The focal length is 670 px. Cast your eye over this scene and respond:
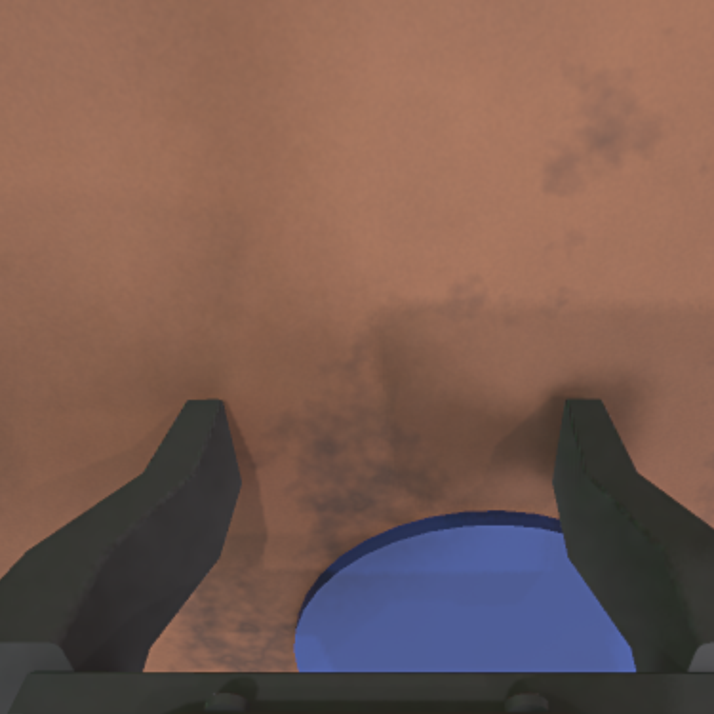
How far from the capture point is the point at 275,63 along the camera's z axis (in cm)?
9.2

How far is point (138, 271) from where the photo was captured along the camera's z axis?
110 millimetres

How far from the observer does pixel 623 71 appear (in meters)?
0.089

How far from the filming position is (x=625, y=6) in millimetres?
85

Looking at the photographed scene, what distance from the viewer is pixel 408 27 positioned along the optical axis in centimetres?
8.8

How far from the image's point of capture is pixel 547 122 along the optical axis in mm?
93

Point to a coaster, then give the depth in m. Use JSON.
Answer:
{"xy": [457, 602], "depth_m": 0.146}

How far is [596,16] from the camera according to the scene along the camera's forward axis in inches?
3.38
